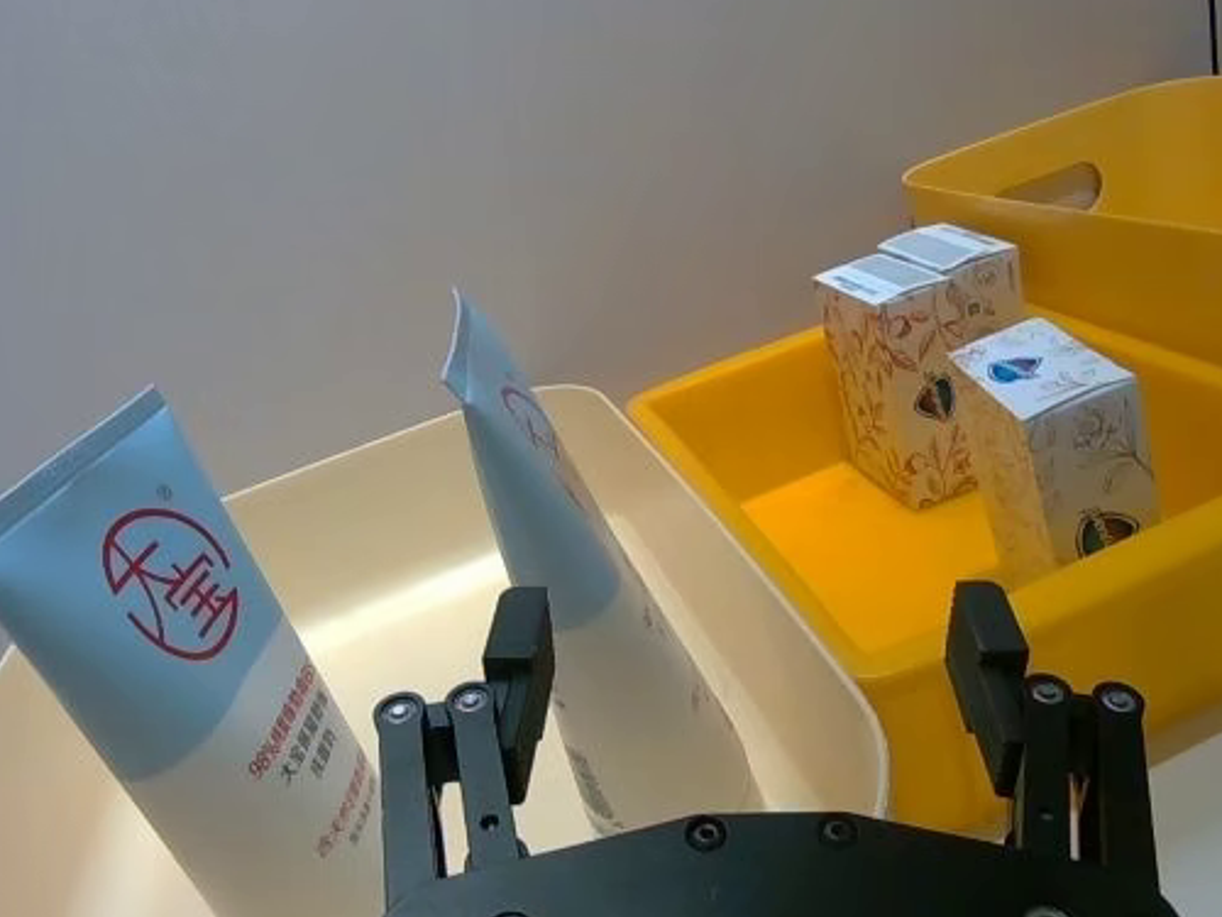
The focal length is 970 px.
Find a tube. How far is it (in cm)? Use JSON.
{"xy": [116, 570], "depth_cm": 20.7}
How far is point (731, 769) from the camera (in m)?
0.258
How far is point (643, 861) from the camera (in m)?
0.119
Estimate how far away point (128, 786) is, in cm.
20.6
